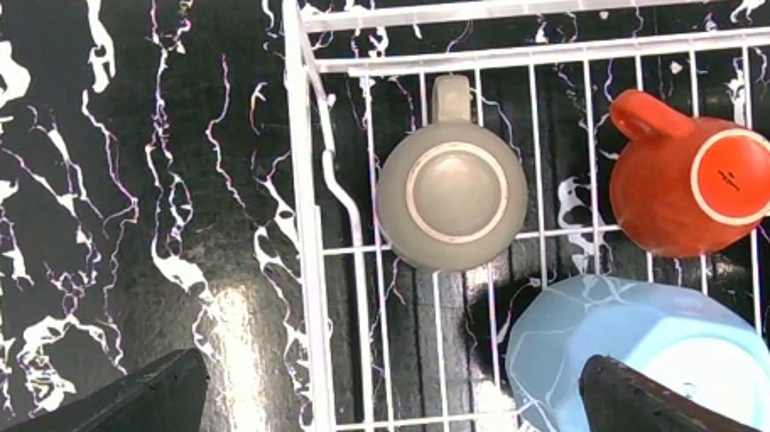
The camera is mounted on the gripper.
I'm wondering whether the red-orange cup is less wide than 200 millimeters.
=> yes
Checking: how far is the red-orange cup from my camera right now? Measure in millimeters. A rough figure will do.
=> 258 millimeters
